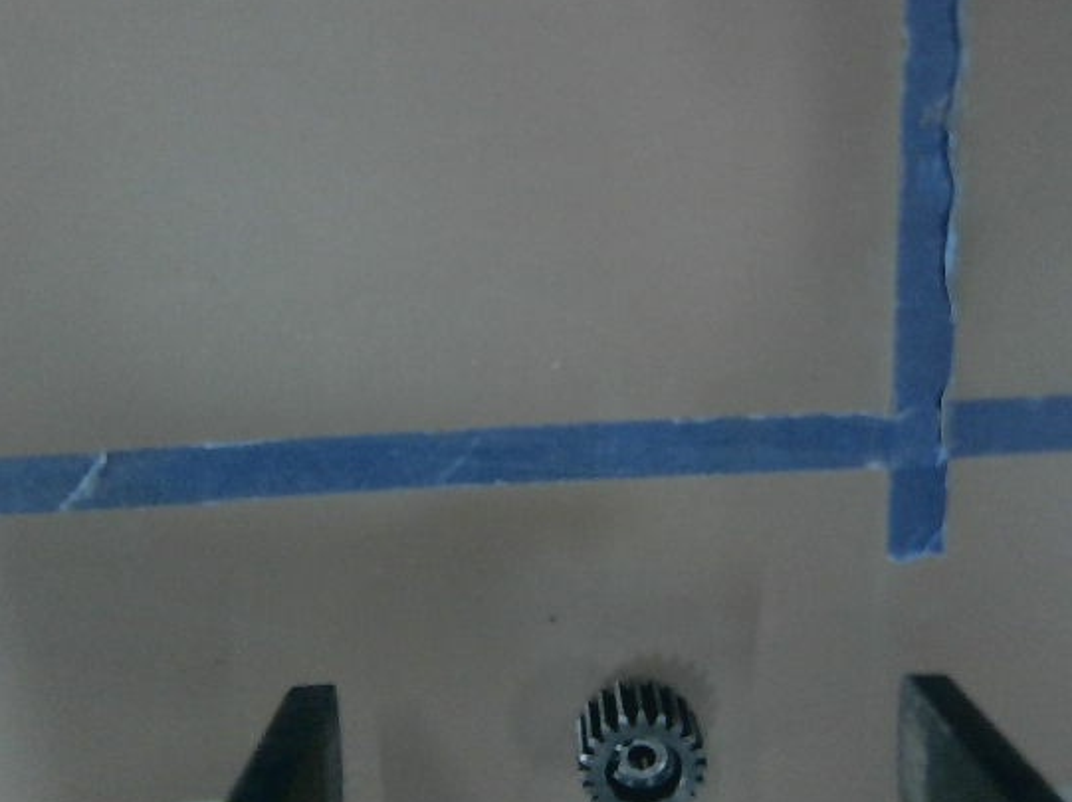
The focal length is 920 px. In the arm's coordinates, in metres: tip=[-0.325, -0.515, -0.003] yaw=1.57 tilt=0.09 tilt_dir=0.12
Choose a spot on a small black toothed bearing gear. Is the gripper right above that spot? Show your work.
Small black toothed bearing gear: pixel (643, 759)
Where the gripper would land: (611, 700)
Error right in the image ~ 0.006 m
Error up in the image ~ -0.010 m
Image right, in the arm's axes = (cos(yaw), sin(yaw)) = (cos(1.57), sin(1.57)) = (0.001, 1.000)
Image up, in the arm's axes = (-sin(yaw), cos(yaw)) = (-1.000, 0.001)
Move = error right * image right + error up * image up = 0.006 * (0.001, 1.000) + (-0.010) * (-1.000, 0.001) = (0.010, 0.006) m
Target = tip + move = (-0.325, -0.515) + (0.010, 0.006) = (-0.315, -0.509) m
Distance to move = sqrt(0.010**2 + 0.006**2) = 0.012 m
Lined up (within 0.02 m)? 0.012 < 0.02, so yes
